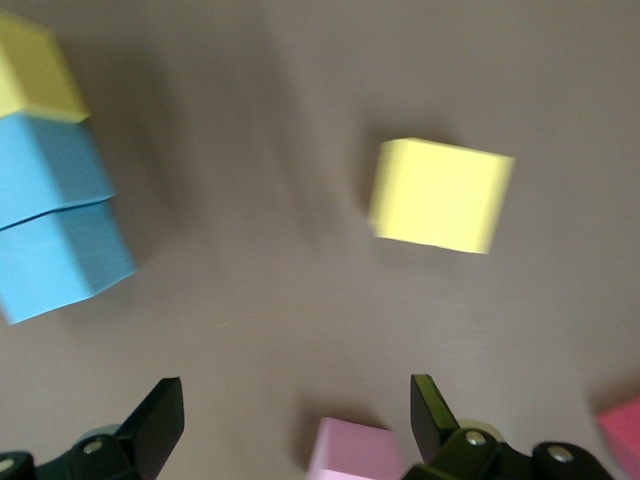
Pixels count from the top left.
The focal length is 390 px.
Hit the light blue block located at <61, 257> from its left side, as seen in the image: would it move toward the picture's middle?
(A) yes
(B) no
A
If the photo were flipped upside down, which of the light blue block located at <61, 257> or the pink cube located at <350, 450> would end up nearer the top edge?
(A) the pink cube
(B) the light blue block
A
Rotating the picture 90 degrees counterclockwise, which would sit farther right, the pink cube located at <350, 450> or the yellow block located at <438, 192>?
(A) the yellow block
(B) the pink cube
B
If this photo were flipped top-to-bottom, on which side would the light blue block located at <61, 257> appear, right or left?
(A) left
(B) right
A
